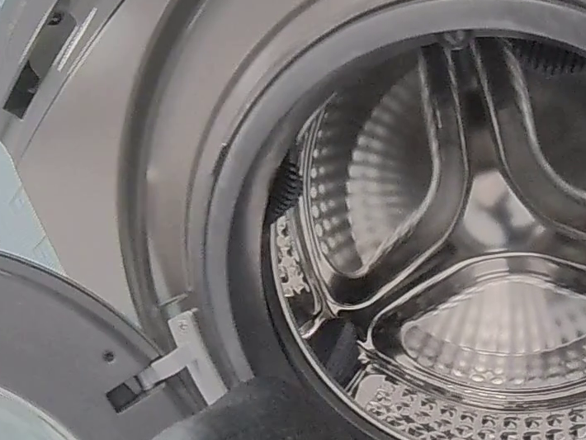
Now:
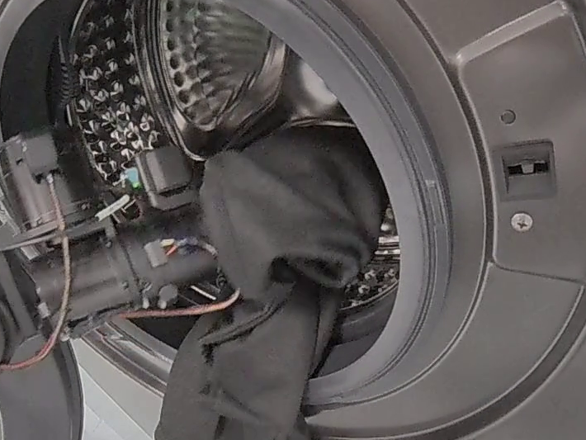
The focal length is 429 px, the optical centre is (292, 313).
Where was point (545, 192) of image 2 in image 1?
out of view
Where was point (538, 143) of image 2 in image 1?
out of view
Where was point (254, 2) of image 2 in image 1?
out of view
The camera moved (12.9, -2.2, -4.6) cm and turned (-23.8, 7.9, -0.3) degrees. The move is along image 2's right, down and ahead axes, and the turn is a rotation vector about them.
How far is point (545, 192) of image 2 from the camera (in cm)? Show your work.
In image 1: out of view, so can't triangulate
Depth by eye ≈ 14.1 cm
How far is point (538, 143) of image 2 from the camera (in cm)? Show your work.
In image 1: out of view, so can't triangulate
Depth by eye ≈ 13.1 cm
